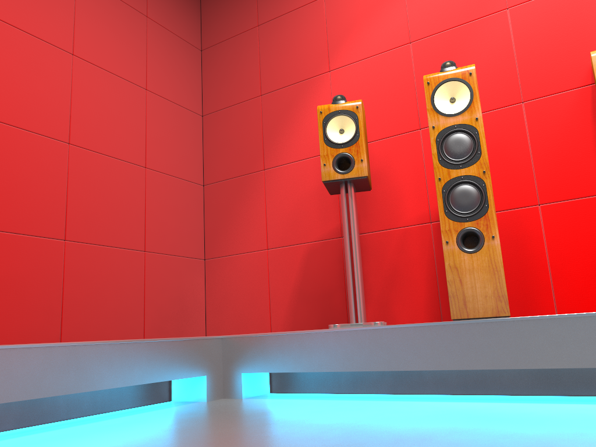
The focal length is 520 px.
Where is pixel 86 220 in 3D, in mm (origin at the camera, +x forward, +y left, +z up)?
(2635, 1080, 16)

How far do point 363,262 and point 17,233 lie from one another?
1.67 metres

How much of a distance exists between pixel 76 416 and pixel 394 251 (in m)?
1.62

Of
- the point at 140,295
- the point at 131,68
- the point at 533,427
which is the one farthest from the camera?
the point at 131,68

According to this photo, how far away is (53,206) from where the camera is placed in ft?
8.17

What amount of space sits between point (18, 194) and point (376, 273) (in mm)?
1761

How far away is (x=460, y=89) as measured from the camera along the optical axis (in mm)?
2052

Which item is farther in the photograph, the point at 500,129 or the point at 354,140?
the point at 500,129

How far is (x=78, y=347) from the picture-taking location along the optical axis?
1.60m

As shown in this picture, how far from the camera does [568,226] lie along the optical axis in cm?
225

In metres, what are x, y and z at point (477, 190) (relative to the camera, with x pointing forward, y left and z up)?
(1.94, -0.68, 0.13)

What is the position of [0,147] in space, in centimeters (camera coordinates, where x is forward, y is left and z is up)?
(232, 133, 34)

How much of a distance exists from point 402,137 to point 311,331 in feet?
4.17

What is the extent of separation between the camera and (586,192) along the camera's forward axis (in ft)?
7.32

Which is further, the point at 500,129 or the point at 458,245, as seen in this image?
the point at 500,129

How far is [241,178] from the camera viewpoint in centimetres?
329

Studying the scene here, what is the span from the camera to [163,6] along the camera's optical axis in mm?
3398

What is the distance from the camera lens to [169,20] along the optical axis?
343 cm

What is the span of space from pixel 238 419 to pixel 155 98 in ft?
7.42

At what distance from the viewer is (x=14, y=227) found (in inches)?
91.0

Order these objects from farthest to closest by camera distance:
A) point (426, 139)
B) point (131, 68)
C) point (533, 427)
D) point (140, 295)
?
point (131, 68)
point (140, 295)
point (426, 139)
point (533, 427)

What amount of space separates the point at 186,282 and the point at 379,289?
121 cm

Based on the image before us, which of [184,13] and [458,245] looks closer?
[458,245]
